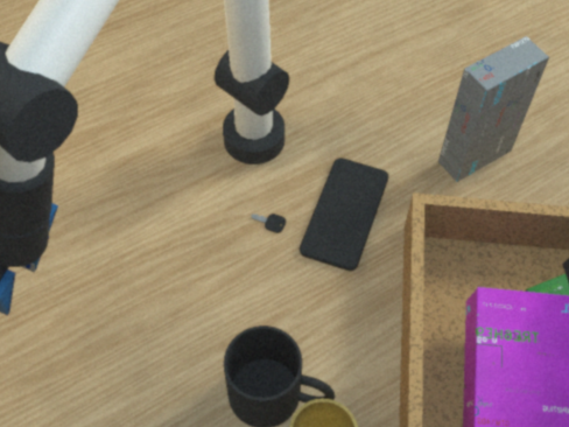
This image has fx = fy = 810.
the spot at pixel (398,7) range from camera ... 118.2 cm.
depth reading for the key at (272,222) ... 98.0 cm.
spatial distance the key at (272,222) to the box at (491,107) ... 28.9 cm.
the spot at pixel (54,271)/the spot at pixel (479,362) farther from lens ... The spot at pixel (54,271).
the box at (491,107) distance from lens ... 90.7 cm.
distance camera to the spot at pixel (337,407) ... 78.1 cm.
